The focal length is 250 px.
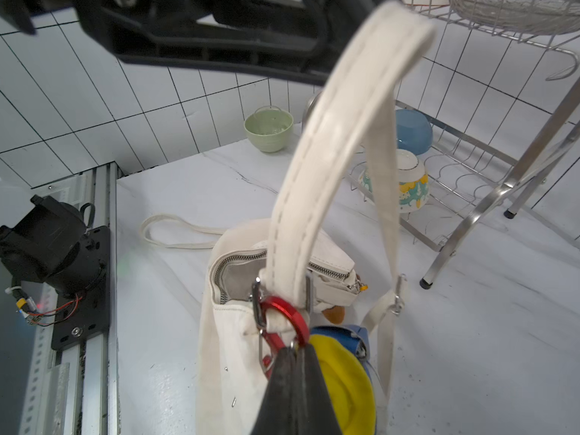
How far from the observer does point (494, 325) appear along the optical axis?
1.116ft

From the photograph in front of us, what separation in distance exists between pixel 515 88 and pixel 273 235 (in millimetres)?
586

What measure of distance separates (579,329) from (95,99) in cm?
88.6

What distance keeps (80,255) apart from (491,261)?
0.632m

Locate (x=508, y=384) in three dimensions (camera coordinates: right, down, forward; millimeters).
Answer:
(262, 186, 300)

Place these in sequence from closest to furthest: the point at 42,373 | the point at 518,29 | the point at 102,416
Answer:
the point at 518,29 → the point at 102,416 → the point at 42,373

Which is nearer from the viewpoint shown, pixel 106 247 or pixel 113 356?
pixel 113 356

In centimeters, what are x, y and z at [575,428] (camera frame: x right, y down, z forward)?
(31.3, 21.4, 27.2)

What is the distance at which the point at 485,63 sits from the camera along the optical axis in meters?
0.467

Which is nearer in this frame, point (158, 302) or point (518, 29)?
point (518, 29)

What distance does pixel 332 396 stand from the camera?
0.354 ft

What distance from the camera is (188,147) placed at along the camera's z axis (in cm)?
67.3

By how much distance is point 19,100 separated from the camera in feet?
1.561

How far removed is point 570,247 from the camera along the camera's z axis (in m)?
0.404

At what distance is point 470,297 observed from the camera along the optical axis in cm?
36.6

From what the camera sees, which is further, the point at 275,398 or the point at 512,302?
the point at 512,302

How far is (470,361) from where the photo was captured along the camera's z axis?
317 mm

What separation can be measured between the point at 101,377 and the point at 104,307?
90mm

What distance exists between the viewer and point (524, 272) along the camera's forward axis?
0.383m

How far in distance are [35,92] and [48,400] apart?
0.490 meters

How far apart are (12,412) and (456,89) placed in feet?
2.867

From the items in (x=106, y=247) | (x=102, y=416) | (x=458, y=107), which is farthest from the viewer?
(x=458, y=107)

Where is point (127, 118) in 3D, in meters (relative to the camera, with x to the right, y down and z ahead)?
(-0.362, -0.207, 0.571)
